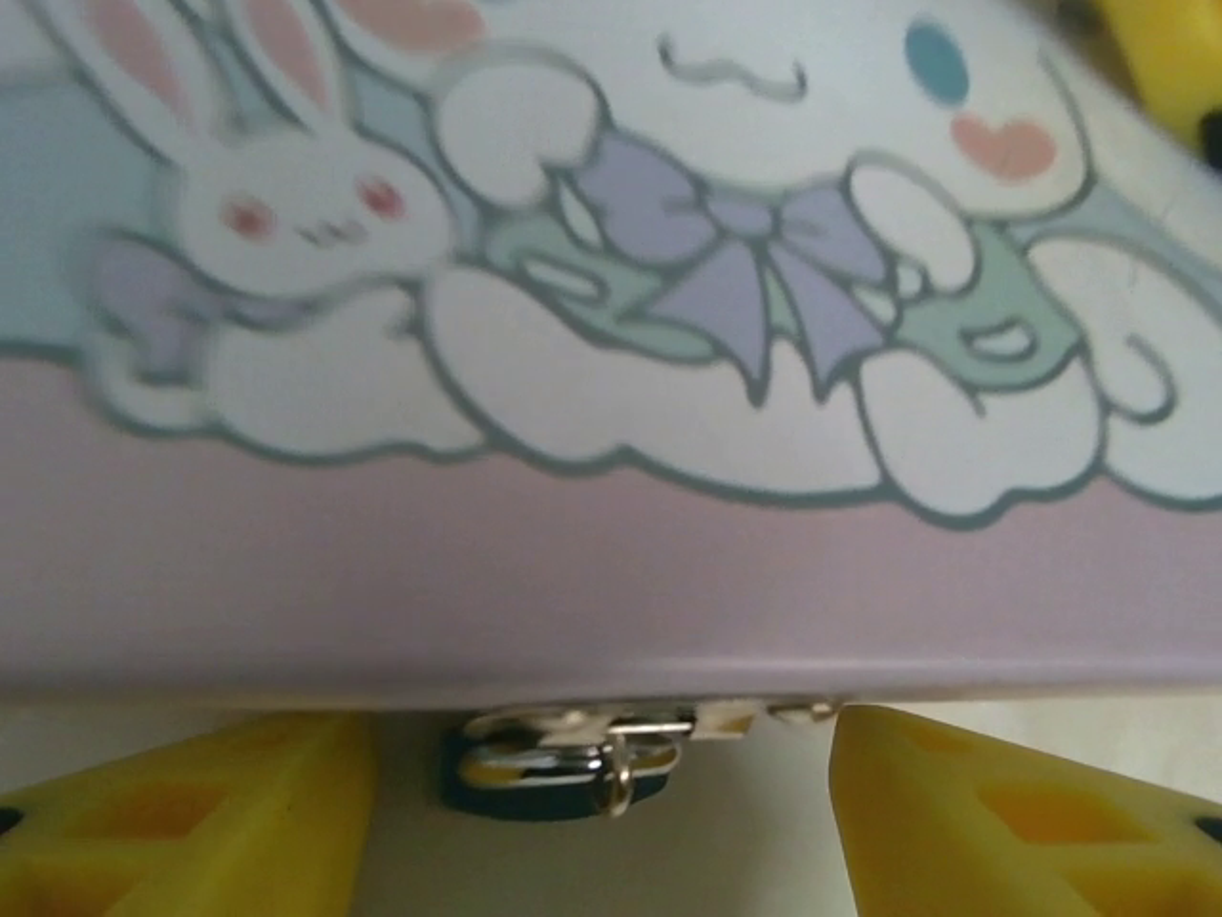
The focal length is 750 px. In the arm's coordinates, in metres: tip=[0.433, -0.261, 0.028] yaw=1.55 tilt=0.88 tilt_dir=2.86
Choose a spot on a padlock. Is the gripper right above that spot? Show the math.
Padlock: at (562, 768)
Spot straight below the gripper: (604, 739)
Offset right in the picture ~ -0.007 m
Offset up in the picture ~ -0.003 m
Picture right, in the arm's axes = (cos(yaw), sin(yaw)) = (cos(1.55), sin(1.55)) = (0.021, 1.000)
Picture up, in the arm's axes = (-sin(yaw), cos(yaw)) = (-1.000, 0.021)
Move = offset right * picture right + offset up * picture up = -0.007 * (0.021, 1.000) + (-0.003) * (-1.000, 0.021) = (0.003, -0.007) m
New position = tip + move = (0.433, -0.261) + (0.003, -0.007) = (0.436, -0.268) m
Distance to move = sqrt(0.003**2 + (-0.007)**2) = 0.008 m
Lined up (within 0.02 m)? 0.008 < 0.02, so yes
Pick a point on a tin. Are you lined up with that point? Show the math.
Tin: at (611, 575)
Spot straight below the gripper: (604, 739)
Offset right in the picture ~ -0.014 m
Offset up in the picture ~ 0.009 m
Picture right, in the arm's axes = (cos(yaw), sin(yaw)) = (cos(1.55), sin(1.55)) = (0.021, 1.000)
Picture up, in the arm's axes = (-sin(yaw), cos(yaw)) = (-1.000, 0.021)
Move = offset right * picture right + offset up * picture up = -0.014 * (0.021, 1.000) + 0.009 * (-1.000, 0.021) = (-0.009, -0.014) m
New position = tip + move = (0.433, -0.261) + (-0.009, -0.014) = (0.424, -0.275) m
Distance to move = sqrt((-0.009)**2 + (-0.014)**2) = 0.017 m
Lined up (within 0.02 m)? 0.017 < 0.02, so yes
